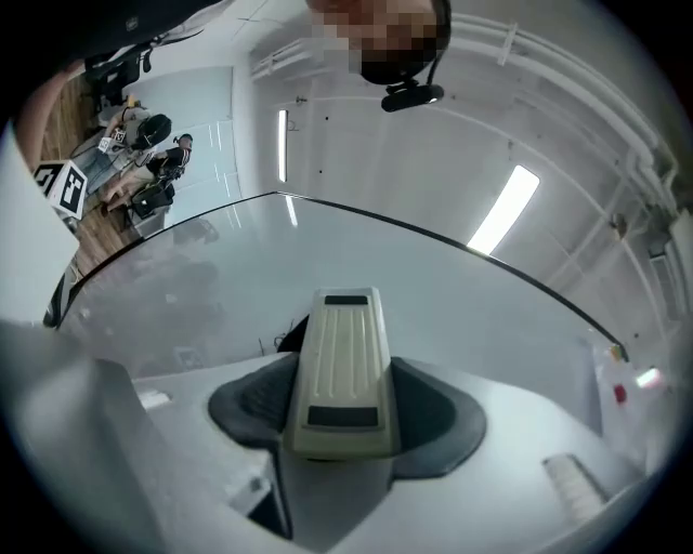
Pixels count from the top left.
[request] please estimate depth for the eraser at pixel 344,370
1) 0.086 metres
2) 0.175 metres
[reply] 1) 0.086 metres
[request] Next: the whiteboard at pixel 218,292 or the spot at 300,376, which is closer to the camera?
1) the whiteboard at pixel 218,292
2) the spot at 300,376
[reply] 2) the spot at 300,376
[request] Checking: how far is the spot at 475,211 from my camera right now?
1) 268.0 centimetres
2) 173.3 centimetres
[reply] 2) 173.3 centimetres
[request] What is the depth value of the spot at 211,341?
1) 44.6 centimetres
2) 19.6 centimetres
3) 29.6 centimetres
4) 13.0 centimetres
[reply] 4) 13.0 centimetres
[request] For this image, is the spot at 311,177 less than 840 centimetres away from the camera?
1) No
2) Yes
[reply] 2) Yes
